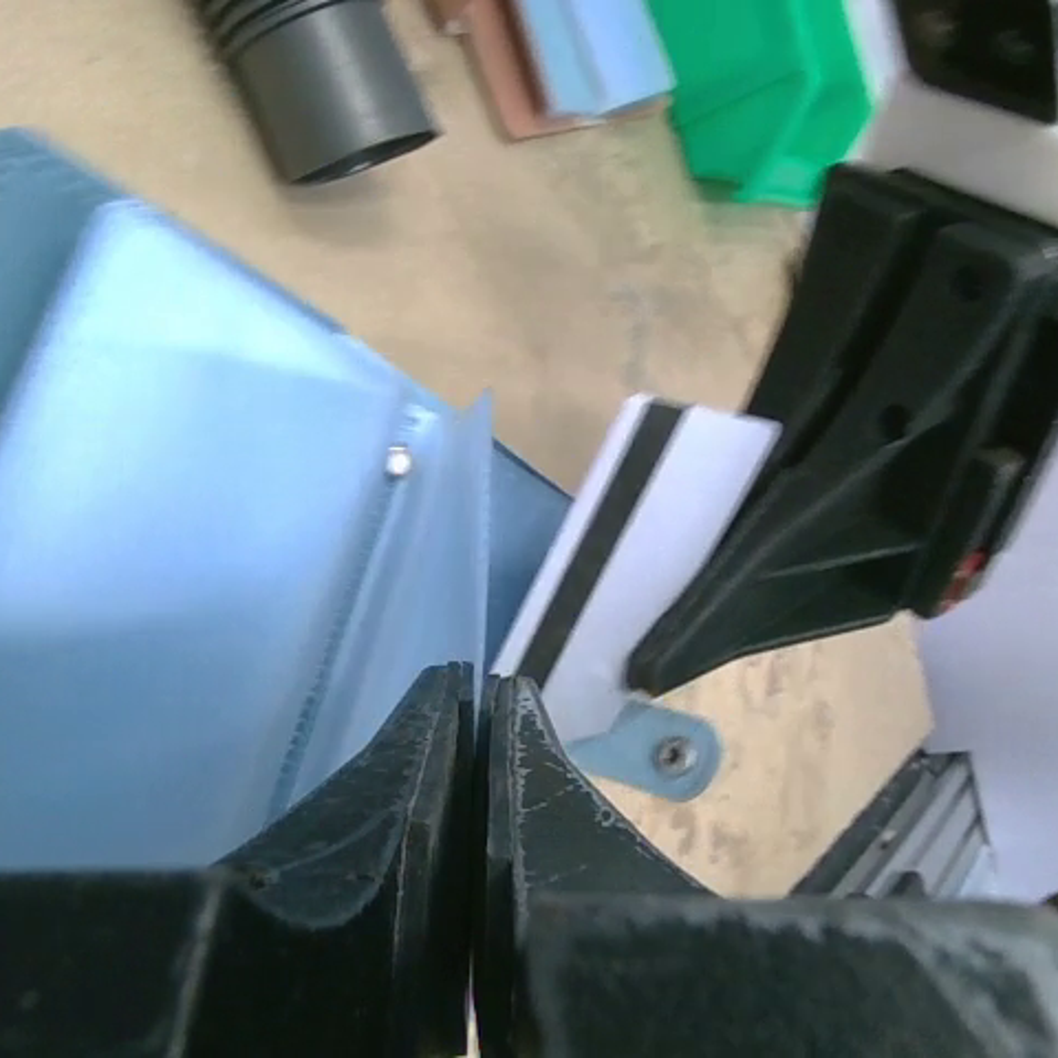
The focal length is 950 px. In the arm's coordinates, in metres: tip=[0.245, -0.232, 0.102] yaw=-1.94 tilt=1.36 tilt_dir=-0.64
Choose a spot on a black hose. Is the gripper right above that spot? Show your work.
Black hose: at (307, 49)
Spot straight below the gripper: (143, 750)
Offset right in the picture ≈ -0.008 m, after correcting for the viewing angle (in raw pixels, the point is right of the landing spot)
Offset up in the picture ≈ 0.172 m
Picture right, in the arm's axes = (cos(yaw), sin(yaw)) = (cos(-1.94), sin(-1.94)) = (-0.361, -0.933)
Picture up, in the arm's axes = (-sin(yaw), cos(yaw)) = (0.933, -0.361)
Move = offset right · picture right + offset up · picture up = -0.008 · (-0.361, -0.933) + 0.172 · (0.933, -0.361) = (0.163, -0.055) m
New position = tip + move = (0.245, -0.232) + (0.163, -0.055) = (0.408, -0.287) m
Distance to move = √(0.163² + (-0.055)²) = 0.172 m
Lined up (within 0.02 m)? 0.172 ≥ 0.02, so no
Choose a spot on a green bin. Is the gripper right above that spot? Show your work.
Green bin: at (774, 104)
Spot straight below the gripper: (143, 750)
Offset right in the picture ≈ 0.245 m
Offset up in the picture ≈ 0.345 m
Picture right, in the arm's axes = (cos(yaw), sin(yaw)) = (cos(-1.94), sin(-1.94)) = (-0.361, -0.933)
Picture up, in the arm's axes = (-sin(yaw), cos(yaw)) = (0.933, -0.361)
Move = offset right · picture right + offset up · picture up = 0.245 · (-0.361, -0.933) + 0.345 · (0.933, -0.361) = (0.233, -0.353) m
New position = tip + move = (0.245, -0.232) + (0.233, -0.353) = (0.478, -0.585) m
Distance to move = √(0.233² + (-0.353)²) = 0.423 m
Lined up (within 0.02 m)? 0.423 ≥ 0.02, so no
